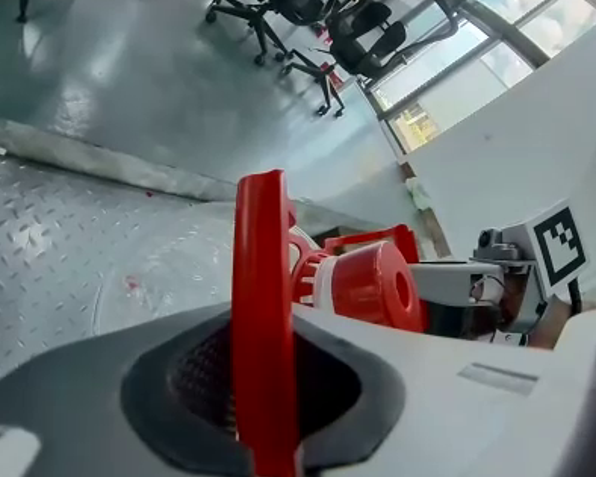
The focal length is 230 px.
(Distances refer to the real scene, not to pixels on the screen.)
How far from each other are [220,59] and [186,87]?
33.8 cm

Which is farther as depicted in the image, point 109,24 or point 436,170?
point 436,170

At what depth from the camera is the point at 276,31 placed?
51.23 inches

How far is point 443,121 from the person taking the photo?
289.6 cm

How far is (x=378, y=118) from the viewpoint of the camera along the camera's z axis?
351.4 cm

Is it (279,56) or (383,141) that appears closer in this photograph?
(279,56)

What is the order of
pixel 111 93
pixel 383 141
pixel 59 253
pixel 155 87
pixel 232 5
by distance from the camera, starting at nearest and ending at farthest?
pixel 59 253, pixel 111 93, pixel 155 87, pixel 232 5, pixel 383 141

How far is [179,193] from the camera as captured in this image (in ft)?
1.837

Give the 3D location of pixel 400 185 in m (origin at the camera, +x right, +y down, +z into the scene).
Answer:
(1.146, -0.549, 2.445)

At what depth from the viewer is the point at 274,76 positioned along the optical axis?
106.9cm

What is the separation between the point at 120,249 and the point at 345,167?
119.6 centimetres

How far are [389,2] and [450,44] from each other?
1896mm

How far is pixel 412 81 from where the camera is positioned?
3.156m

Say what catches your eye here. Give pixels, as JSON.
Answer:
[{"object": "red cap", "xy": [377, 285]}, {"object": "handle", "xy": [263, 309]}]

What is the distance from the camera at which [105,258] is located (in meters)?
0.390

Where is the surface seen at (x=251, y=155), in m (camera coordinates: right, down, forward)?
(-0.145, -0.267, 0.688)

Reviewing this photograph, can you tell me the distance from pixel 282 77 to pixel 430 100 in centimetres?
310.9

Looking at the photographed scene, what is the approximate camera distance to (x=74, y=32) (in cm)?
27.3
